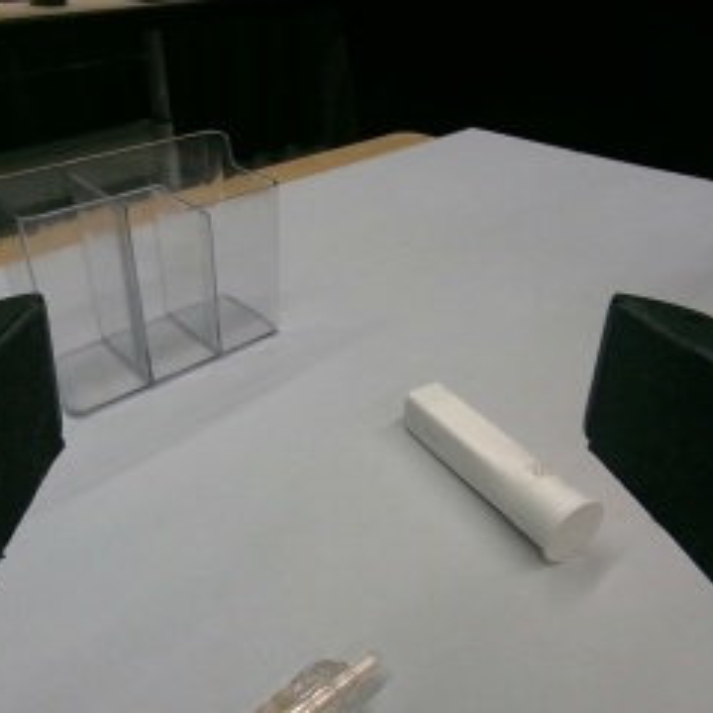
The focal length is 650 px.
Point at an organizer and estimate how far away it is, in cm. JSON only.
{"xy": [138, 230], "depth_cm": 28.7}
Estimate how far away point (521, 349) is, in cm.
35.0
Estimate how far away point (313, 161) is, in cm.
70.3
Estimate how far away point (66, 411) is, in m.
0.311
